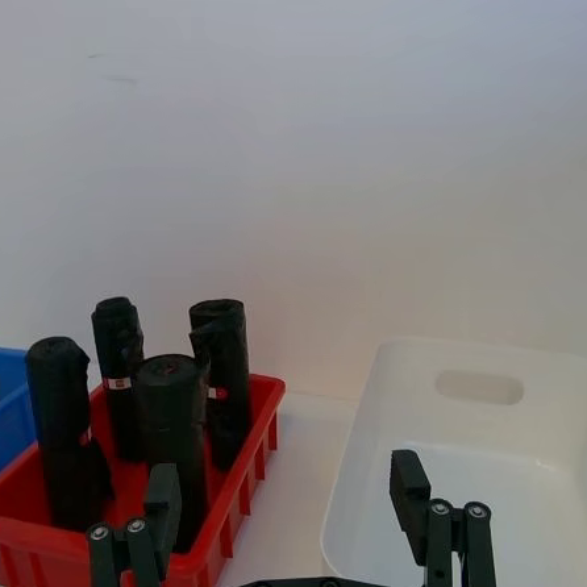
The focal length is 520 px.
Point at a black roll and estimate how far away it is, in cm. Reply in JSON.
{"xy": [78, 478], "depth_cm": 39.6}
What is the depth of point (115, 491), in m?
0.463
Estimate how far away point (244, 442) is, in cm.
46.9
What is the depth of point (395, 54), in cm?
46.6
